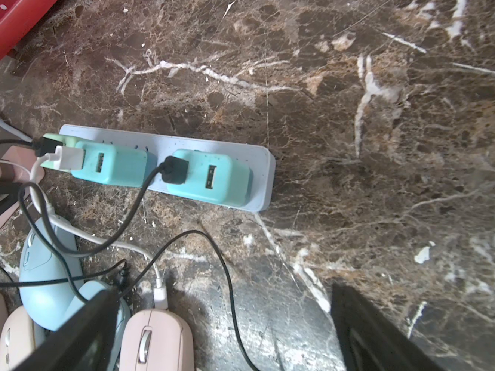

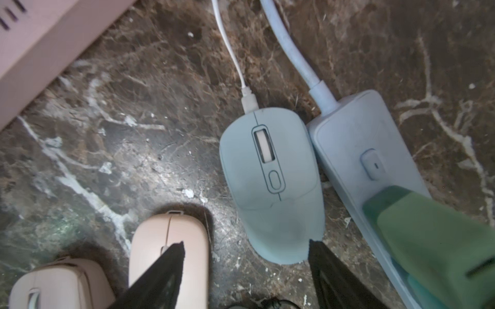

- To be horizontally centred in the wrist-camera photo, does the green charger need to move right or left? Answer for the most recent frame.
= left
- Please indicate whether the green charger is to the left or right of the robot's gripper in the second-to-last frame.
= left
